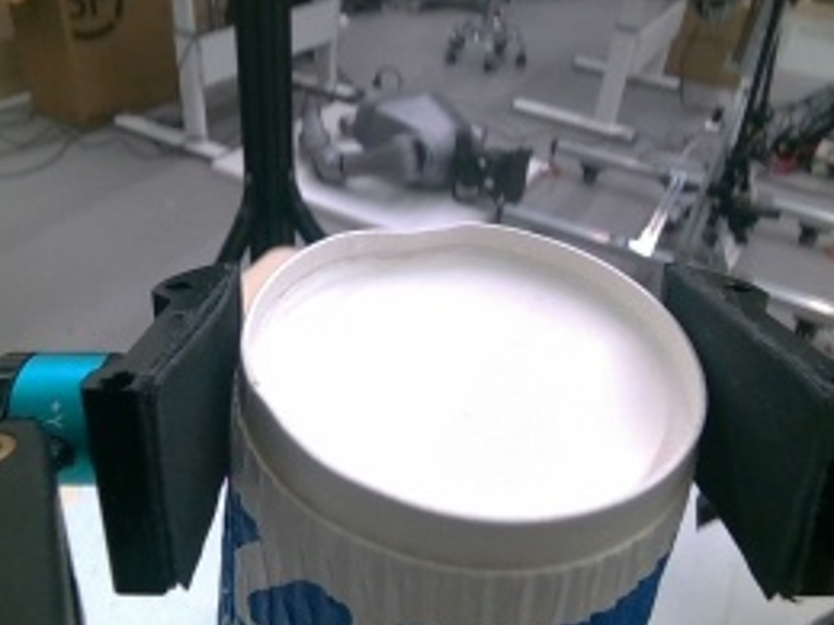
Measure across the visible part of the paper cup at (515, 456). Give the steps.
Actual span ≈ 5.5 cm
Opposite edges: (235, 456), (691, 456)
Span in the image = 691 - 235 = 456 px
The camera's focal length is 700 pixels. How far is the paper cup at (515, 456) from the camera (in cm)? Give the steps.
Depth = focal length × actual span / span in the image = 700 × 5.5 / 456 = 8.4 cm
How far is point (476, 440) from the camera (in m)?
0.085
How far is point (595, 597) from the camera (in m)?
0.077
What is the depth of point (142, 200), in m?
2.067
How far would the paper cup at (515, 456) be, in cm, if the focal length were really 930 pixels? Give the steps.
Depth = focal length × actual span / span in the image = 930 × 5.5 / 456 = 11.2 cm
